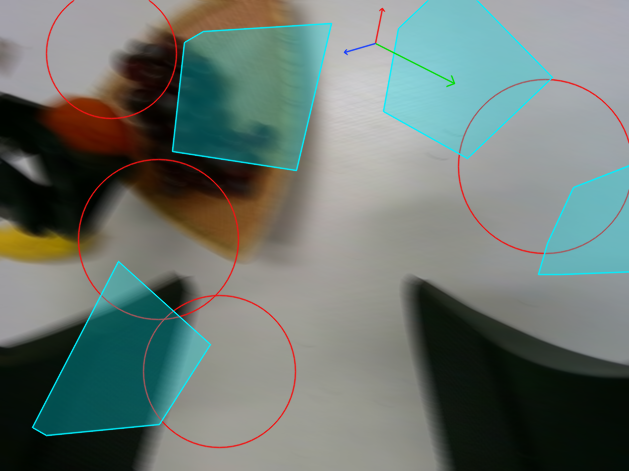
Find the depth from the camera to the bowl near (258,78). 32.9 cm
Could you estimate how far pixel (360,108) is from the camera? 32.0 cm
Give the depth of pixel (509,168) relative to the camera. 29.3 cm
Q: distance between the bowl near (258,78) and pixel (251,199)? 10.4 cm
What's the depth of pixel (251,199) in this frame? 32.7 cm
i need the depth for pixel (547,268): 29.5 cm
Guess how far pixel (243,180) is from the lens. 31.8 cm
